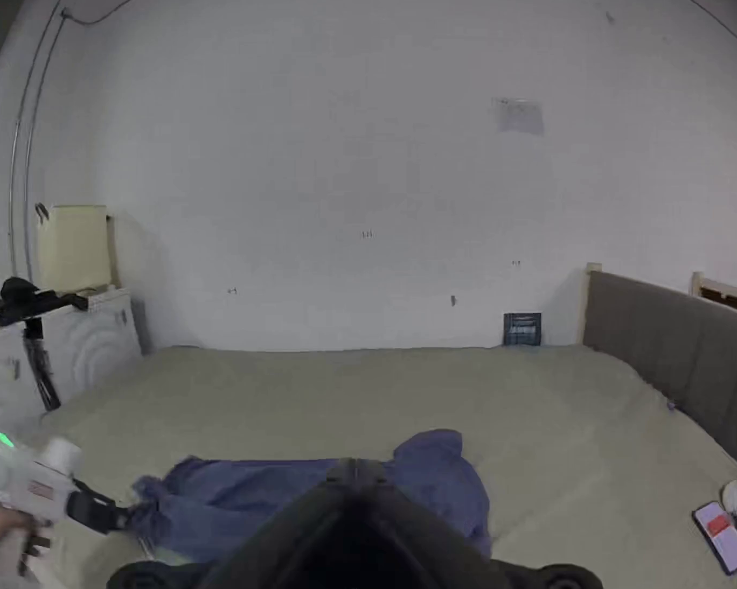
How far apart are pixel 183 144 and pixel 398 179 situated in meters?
1.08

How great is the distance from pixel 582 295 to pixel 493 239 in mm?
469

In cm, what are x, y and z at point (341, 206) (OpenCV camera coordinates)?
(-10.9, -36.0, 121.8)

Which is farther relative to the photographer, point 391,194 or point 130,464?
point 391,194

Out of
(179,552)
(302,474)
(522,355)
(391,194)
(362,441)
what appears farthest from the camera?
(391,194)

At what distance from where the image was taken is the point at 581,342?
1.10 metres

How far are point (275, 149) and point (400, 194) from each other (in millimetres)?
576

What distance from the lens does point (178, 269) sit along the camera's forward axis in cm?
135.3

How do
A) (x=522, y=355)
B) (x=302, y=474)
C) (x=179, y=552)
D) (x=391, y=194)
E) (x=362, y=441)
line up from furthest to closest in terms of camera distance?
1. (x=391, y=194)
2. (x=522, y=355)
3. (x=362, y=441)
4. (x=302, y=474)
5. (x=179, y=552)

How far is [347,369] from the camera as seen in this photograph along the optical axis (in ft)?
3.38

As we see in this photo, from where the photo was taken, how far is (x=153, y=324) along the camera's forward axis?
1428 mm

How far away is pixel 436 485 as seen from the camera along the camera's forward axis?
42.7 centimetres

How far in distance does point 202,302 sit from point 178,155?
0.77 m

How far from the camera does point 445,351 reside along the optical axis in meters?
1.16

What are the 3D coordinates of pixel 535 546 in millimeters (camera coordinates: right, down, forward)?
(251, 355, 296)

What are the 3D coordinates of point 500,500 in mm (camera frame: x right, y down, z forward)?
(225, 336, 399)

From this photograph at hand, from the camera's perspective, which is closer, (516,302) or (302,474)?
(302,474)

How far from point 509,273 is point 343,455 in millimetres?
975

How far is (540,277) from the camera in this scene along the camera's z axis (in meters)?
1.16

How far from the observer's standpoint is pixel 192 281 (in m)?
1.35

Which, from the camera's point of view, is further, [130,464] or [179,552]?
[130,464]

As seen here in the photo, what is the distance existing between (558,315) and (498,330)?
0.29m

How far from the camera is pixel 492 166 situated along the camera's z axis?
1118 millimetres
